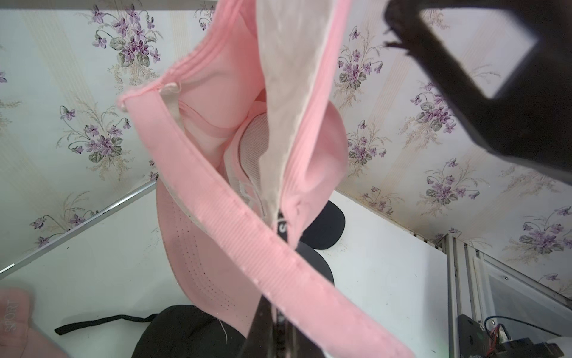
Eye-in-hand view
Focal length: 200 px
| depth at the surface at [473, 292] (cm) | 47 |
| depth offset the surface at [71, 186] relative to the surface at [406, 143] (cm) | -13 |
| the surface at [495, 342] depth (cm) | 37 |
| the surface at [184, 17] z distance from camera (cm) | 45 |
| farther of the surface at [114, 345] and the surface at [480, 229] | surface at [480, 229] |
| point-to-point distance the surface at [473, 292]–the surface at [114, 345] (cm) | 73 |
